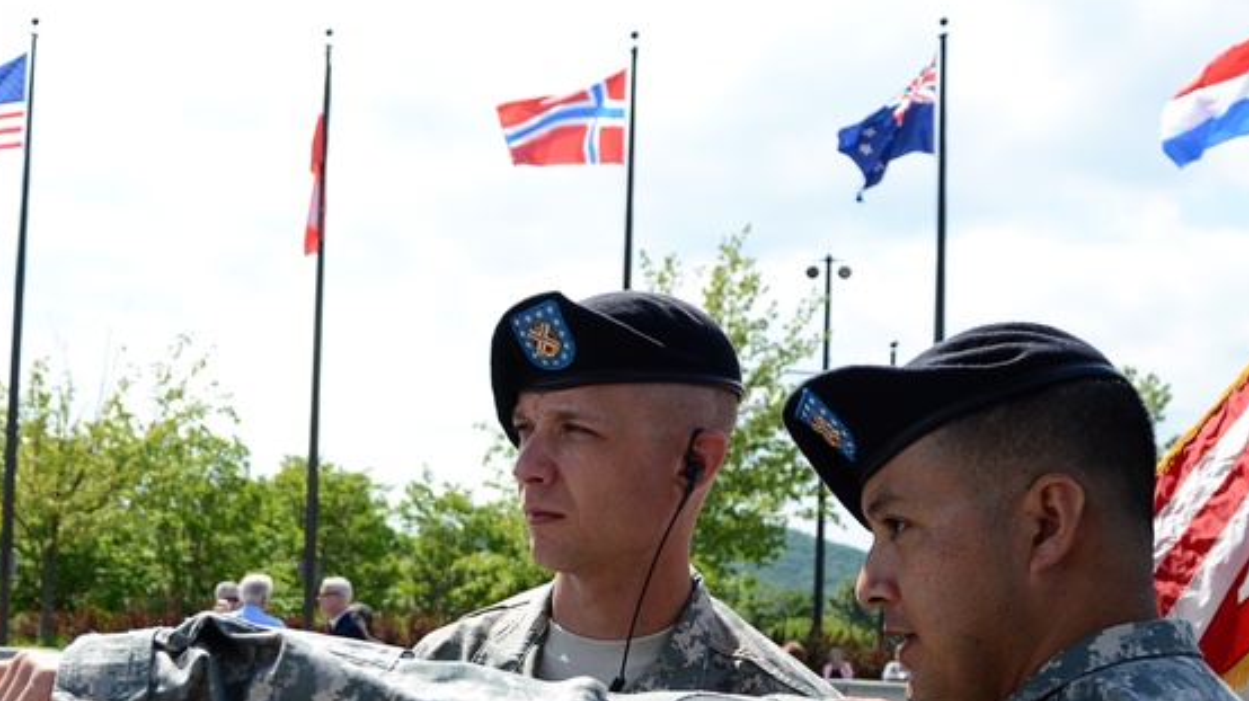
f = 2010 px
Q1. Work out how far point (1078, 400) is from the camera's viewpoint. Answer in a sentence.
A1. In camera coordinates, point (1078, 400) has a depth of 141 centimeters.

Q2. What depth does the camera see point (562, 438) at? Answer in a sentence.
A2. From the viewpoint of this photo, point (562, 438) is 167 centimeters away.

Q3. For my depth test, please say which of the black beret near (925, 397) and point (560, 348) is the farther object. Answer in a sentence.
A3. Between the black beret near (925, 397) and point (560, 348), the greater distance from the camera belongs to point (560, 348).

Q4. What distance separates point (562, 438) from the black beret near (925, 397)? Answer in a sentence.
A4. The vector from point (562, 438) to the black beret near (925, 397) has a length of 35 centimeters.

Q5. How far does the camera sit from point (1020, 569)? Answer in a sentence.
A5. The depth at point (1020, 569) is 141 centimeters.

